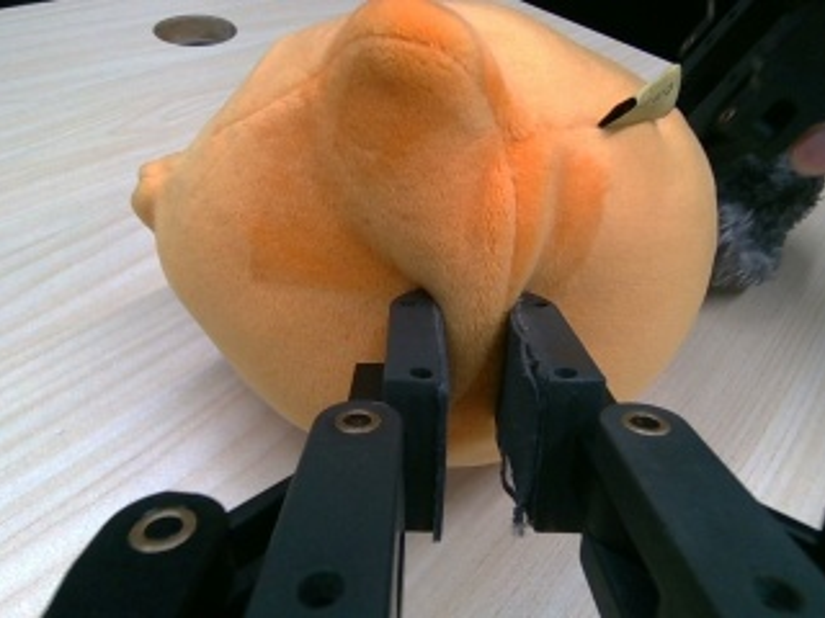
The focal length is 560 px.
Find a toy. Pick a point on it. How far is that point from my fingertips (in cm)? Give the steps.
Where the fingertips would meet: pixel (468, 346), depth ≈ 11.4 cm
Toy: pixel (416, 194), depth ≈ 8.7 cm
Ahead = object depth − fingertip depth = 8.7 − 11.4 = -2.7 cm
Right of the fingertips ≈ -1.0 cm
Down from the fingertips ≈ -2.5 cm
Total distance = √(ahead² + right² + down²) = √((-2.7)² + (-1.0)² + (-2.5)²) = 3.8 cm
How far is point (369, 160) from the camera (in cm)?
8.7
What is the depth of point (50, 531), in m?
0.141
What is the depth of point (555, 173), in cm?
9.1
